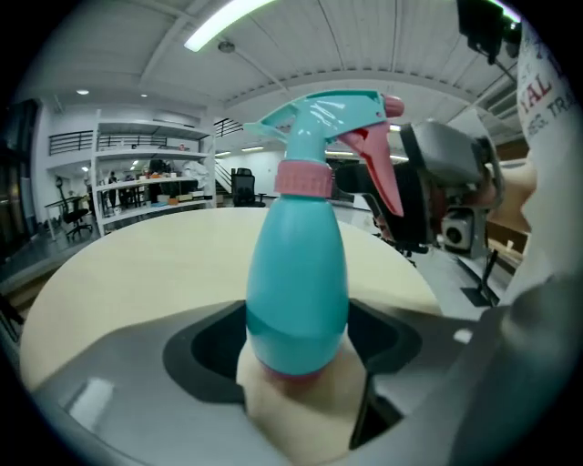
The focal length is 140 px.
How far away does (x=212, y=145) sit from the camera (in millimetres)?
2095

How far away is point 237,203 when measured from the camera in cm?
259.5

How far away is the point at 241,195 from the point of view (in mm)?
2660

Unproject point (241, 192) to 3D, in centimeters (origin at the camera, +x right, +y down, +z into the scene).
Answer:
(-106.6, -83.1, 263.5)

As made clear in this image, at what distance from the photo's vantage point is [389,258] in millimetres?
309

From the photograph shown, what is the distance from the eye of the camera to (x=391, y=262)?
0.289 meters

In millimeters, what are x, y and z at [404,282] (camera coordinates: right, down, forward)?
(212, 96, 216)

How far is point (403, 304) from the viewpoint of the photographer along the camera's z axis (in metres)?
0.168

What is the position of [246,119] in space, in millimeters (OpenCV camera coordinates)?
(-1323, -3147, 3047)

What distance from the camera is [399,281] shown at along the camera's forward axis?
22.1 cm

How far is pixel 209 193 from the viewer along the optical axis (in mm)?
2280

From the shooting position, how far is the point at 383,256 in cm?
31.7
